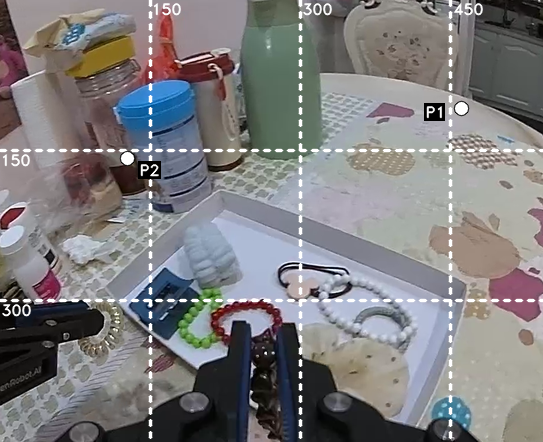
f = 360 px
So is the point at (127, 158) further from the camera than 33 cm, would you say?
yes
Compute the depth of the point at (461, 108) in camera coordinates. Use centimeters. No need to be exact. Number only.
73
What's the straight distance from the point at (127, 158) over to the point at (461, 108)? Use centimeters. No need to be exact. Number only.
73
